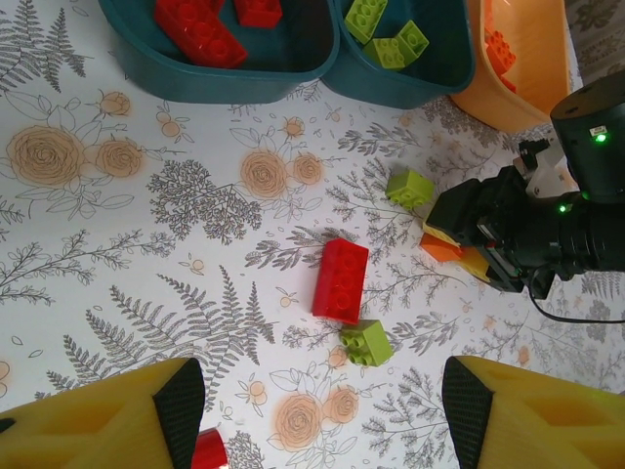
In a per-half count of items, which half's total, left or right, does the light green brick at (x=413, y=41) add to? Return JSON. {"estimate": "right"}
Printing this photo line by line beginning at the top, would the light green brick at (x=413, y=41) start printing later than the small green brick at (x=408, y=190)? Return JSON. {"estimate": "no"}
